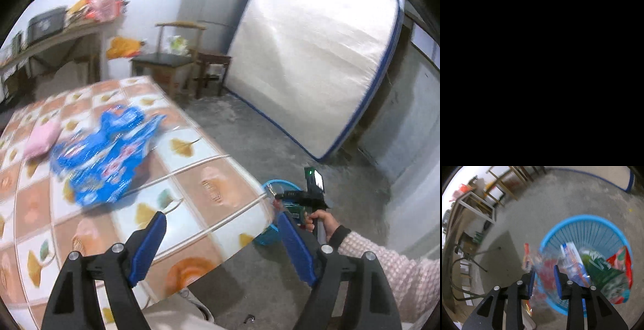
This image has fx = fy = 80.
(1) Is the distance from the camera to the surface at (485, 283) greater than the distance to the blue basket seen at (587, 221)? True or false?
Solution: True
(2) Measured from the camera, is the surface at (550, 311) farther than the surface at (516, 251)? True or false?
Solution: False
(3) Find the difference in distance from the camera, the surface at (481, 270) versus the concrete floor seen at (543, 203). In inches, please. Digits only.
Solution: 5.9
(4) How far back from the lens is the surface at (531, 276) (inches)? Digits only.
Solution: 3.7
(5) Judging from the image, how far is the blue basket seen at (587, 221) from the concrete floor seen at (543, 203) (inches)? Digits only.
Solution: 19.5
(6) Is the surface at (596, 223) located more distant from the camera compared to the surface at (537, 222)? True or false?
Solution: False
